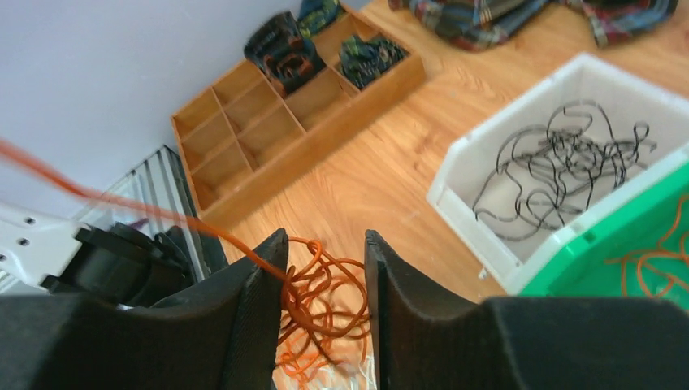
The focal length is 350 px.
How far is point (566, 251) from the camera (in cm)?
23.1
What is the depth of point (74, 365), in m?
0.034
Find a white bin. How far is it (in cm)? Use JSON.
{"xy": [632, 101], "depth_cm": 27.7}
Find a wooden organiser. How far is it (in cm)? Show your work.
Pixel: (254, 136)
Endpoints: (188, 181), (385, 32)
Apparent size = √((385 - 188)² + (181 - 32)²) = 247 px
Real size ≈ 34.2 cm
Distance from the camera = focal length × real size / apparent size = 350 × 34.2 / 247 = 48.5 cm
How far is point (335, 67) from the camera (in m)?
0.488
